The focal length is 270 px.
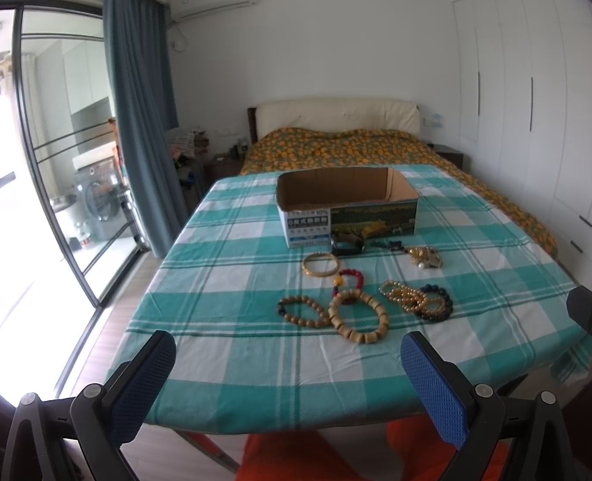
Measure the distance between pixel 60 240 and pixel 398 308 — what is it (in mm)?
1734

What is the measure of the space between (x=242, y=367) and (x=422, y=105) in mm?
3058

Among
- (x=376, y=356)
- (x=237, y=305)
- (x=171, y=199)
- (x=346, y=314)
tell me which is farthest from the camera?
(x=171, y=199)

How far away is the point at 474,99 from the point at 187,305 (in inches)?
124.74

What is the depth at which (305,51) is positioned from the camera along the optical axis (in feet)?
7.145

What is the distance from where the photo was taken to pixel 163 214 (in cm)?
184.1

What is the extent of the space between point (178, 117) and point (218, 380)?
114.34 inches

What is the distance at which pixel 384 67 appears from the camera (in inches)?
88.51

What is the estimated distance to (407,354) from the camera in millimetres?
99

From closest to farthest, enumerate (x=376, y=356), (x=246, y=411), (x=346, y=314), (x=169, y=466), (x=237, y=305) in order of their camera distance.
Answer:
(x=246, y=411) → (x=376, y=356) → (x=346, y=314) → (x=237, y=305) → (x=169, y=466)

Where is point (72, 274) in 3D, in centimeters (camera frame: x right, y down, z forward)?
(-151.8, 20.6, 134.3)

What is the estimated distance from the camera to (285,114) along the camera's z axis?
2376mm

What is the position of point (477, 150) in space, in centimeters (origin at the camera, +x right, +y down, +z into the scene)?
(195.8, -99.7, 229.4)

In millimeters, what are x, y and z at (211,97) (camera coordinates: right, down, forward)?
(-854, -1492, 2394)

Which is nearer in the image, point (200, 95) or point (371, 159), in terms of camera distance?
point (371, 159)

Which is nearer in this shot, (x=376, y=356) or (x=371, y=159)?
(x=376, y=356)

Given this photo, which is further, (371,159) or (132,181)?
(371,159)

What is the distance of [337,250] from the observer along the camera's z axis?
0.484m

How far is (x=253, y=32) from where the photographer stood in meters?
2.047

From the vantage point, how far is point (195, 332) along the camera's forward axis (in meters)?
0.356

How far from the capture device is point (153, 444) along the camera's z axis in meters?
0.754

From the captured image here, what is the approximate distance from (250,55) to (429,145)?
2091mm

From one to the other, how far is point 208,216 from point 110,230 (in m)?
2.047
